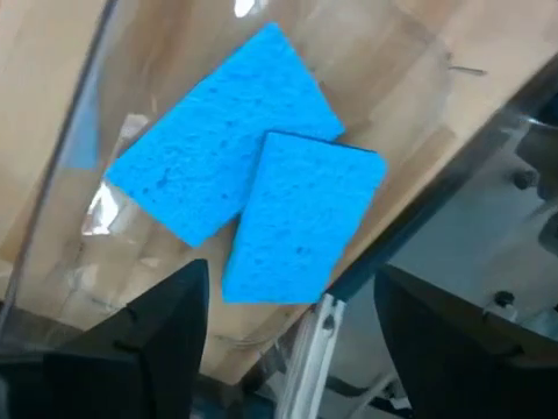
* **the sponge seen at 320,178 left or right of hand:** right
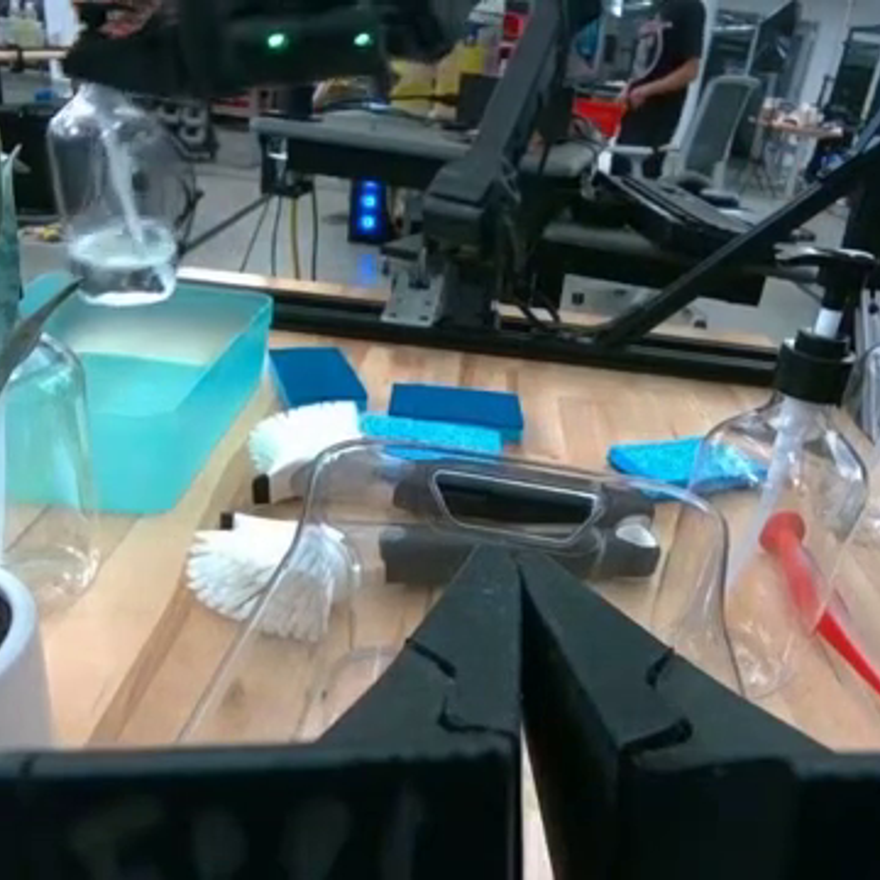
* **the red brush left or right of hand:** right
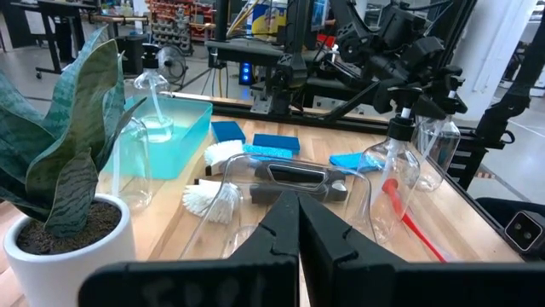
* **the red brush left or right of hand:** right
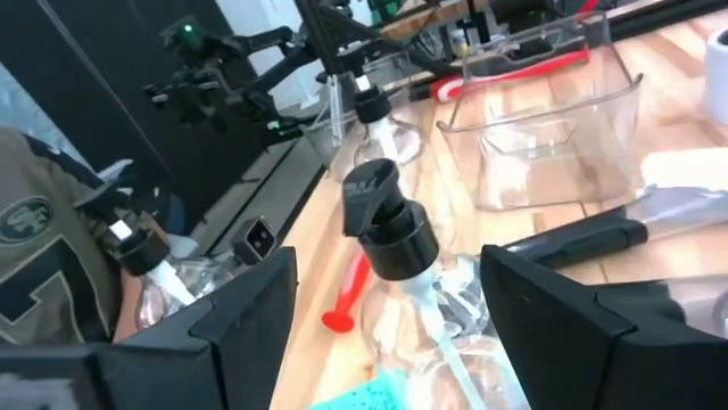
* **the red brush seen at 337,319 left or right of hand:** left
